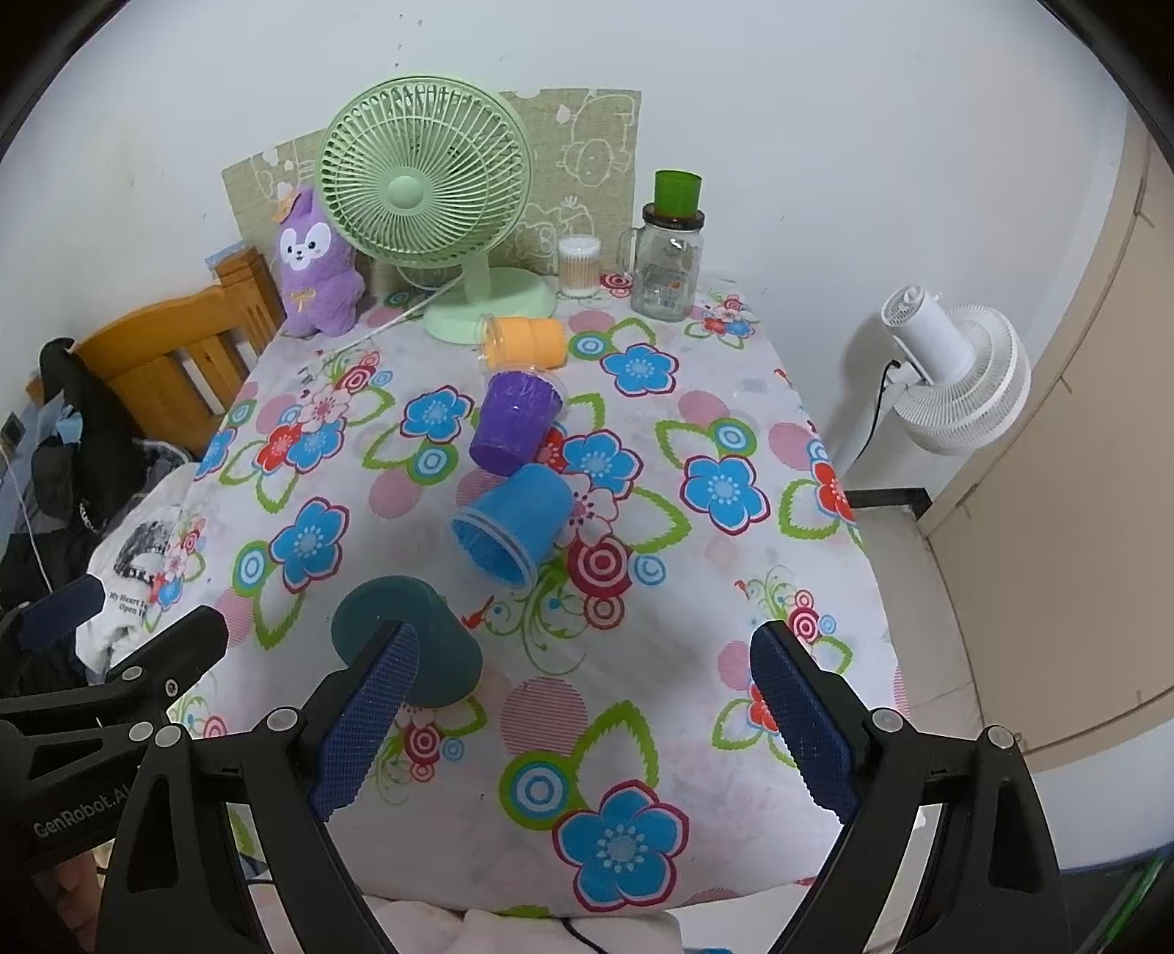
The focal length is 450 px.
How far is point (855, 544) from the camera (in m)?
0.352
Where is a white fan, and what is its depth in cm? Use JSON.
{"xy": [963, 382], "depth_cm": 50.6}
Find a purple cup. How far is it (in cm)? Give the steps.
Position in the image: (519, 409)
Opposite edges: (480, 412), (547, 432)
Size in pixels = √((547 − 480)² + (432 − 412)²) = 70 px
Actual size ≈ 5.9 cm
Depth = focal length × actual size / size in pixels = 450 × 5.9 / 70 = 37.9 cm
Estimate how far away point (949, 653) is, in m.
0.971
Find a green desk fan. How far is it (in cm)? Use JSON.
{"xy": [425, 170], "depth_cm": 29.5}
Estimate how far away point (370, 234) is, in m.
0.353
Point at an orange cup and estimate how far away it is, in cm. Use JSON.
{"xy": [519, 343], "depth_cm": 41.6}
